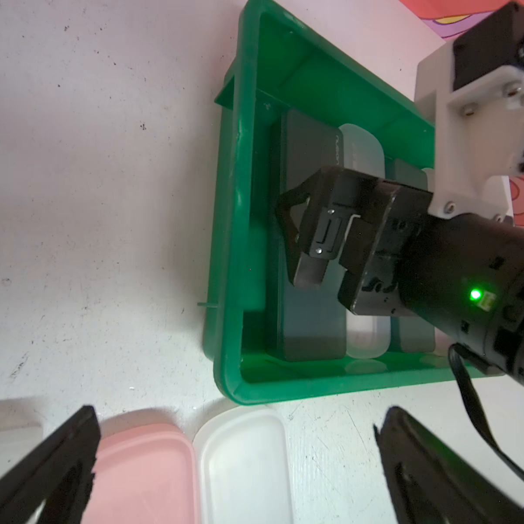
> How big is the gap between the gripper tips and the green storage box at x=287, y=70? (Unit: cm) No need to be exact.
25 centimetres.
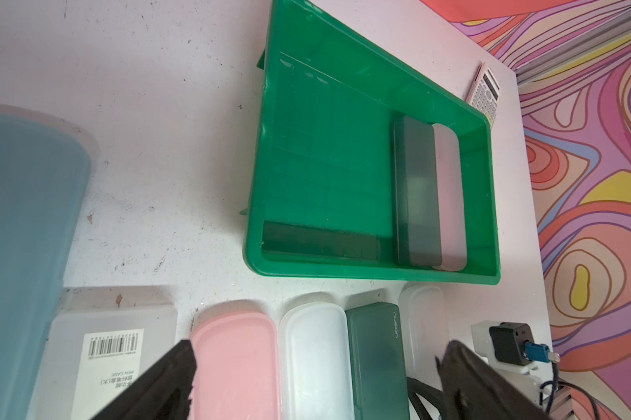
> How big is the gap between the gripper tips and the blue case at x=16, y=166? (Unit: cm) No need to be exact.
22 centimetres.
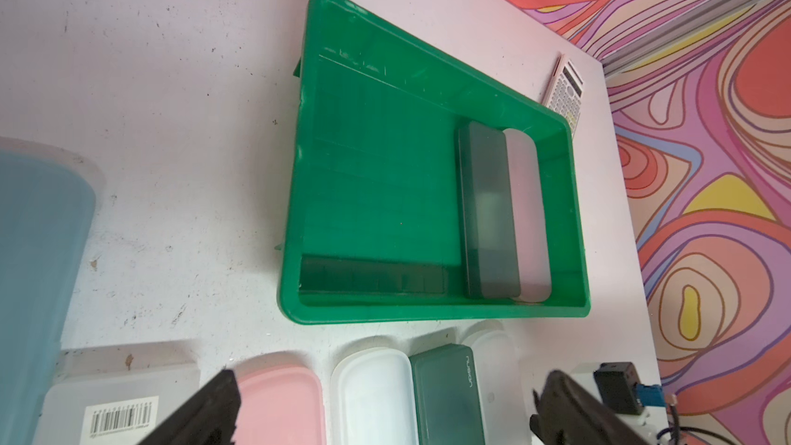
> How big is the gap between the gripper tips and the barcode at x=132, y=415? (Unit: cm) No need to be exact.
18 centimetres.
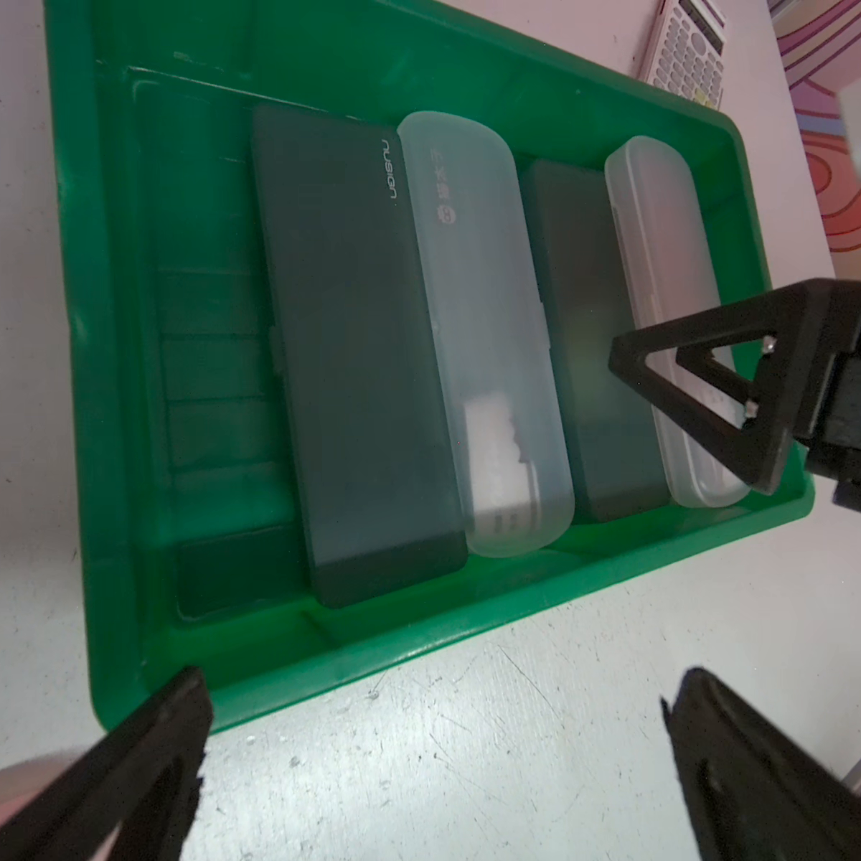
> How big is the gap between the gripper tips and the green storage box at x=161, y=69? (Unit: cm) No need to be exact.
25 centimetres.
